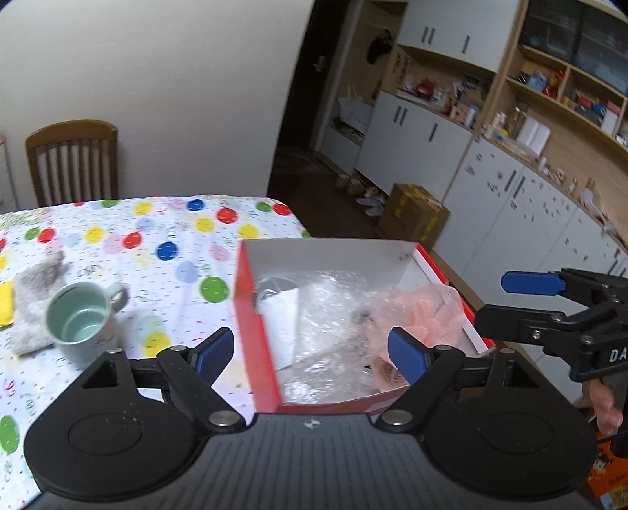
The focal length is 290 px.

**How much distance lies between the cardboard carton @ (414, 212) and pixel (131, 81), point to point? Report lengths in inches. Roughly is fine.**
64 in

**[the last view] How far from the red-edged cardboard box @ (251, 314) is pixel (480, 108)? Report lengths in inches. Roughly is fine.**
80 in

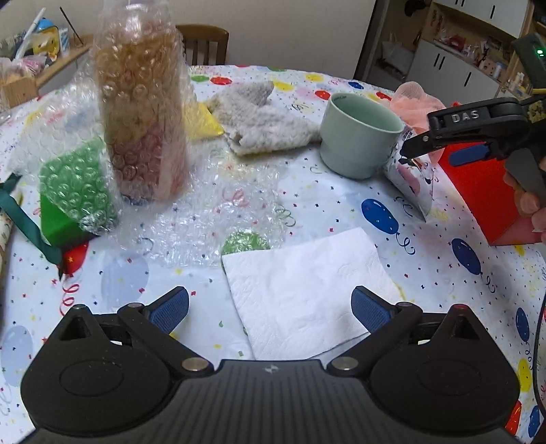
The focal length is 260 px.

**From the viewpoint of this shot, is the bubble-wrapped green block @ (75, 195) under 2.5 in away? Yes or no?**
no

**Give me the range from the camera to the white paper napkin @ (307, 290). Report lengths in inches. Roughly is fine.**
7 in

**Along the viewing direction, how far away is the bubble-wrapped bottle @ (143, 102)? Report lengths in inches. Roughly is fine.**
6 in

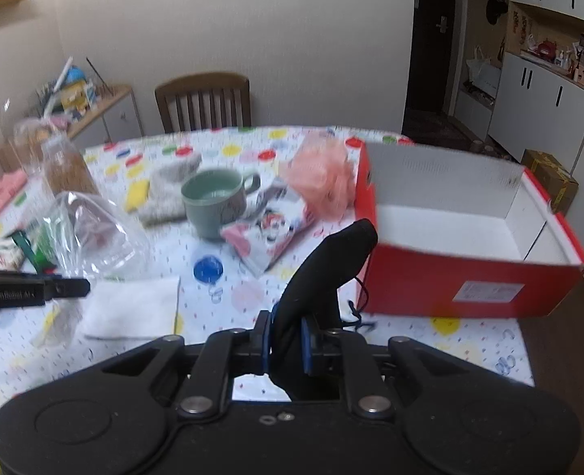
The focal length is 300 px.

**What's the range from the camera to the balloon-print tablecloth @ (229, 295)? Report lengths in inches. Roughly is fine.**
13 in

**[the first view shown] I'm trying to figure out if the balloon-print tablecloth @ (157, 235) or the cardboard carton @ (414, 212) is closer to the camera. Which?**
the balloon-print tablecloth

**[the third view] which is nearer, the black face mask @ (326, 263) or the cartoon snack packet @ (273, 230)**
the black face mask

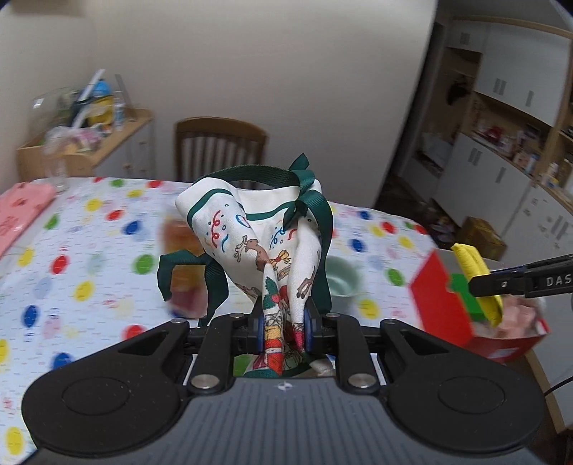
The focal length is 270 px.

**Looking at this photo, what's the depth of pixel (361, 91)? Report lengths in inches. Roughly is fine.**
44 in

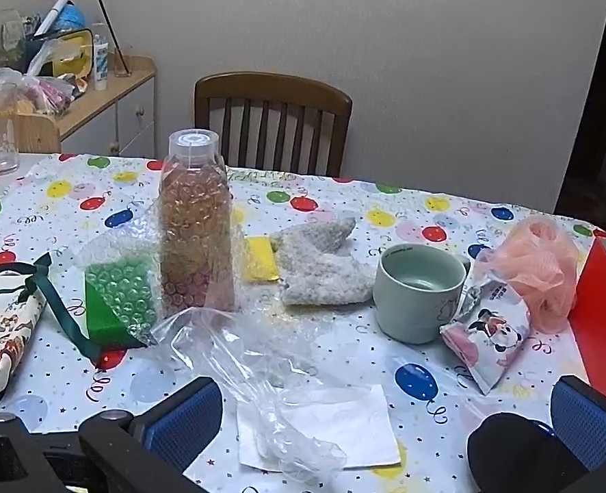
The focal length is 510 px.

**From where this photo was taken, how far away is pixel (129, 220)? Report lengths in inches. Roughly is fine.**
26 in

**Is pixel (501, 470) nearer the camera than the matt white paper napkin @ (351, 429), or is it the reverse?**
pixel (501, 470)

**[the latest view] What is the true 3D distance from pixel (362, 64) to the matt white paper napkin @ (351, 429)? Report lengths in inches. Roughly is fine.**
45 in

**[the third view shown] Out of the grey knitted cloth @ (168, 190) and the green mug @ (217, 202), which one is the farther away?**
the grey knitted cloth

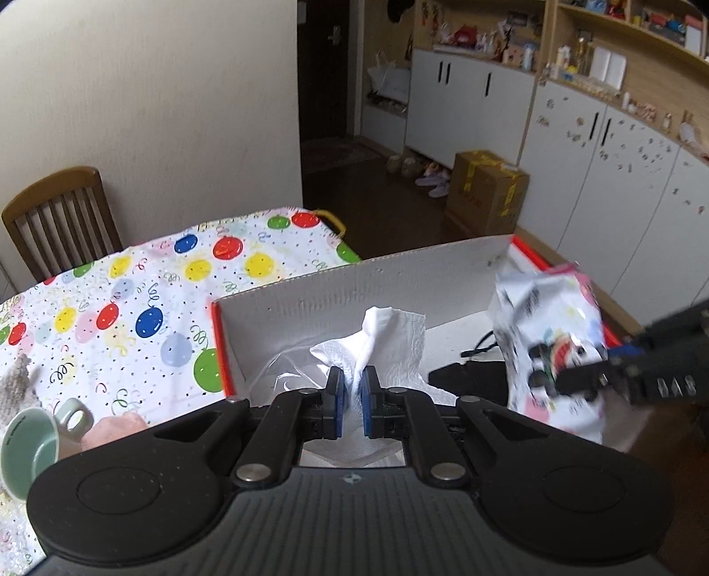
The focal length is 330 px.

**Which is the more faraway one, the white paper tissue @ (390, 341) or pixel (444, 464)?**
the white paper tissue @ (390, 341)

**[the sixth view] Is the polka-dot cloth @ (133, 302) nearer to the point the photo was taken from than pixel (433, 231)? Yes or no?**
yes

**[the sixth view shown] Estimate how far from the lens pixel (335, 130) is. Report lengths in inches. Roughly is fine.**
107 in

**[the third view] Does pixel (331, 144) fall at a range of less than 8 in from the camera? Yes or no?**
no

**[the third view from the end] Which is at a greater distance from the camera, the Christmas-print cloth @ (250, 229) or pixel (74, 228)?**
pixel (74, 228)

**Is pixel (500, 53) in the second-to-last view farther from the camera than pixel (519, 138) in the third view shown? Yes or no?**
no

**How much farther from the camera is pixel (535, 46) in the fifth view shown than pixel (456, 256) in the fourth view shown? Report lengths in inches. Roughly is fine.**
41 in

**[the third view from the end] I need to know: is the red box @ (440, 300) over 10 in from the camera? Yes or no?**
yes

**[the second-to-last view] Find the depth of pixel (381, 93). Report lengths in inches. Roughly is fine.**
53 in

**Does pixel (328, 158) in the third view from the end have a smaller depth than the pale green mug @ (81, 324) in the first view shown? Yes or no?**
no

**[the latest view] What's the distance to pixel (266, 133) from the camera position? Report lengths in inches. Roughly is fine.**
41 in

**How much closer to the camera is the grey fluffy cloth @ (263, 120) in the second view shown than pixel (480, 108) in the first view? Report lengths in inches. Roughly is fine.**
50 in

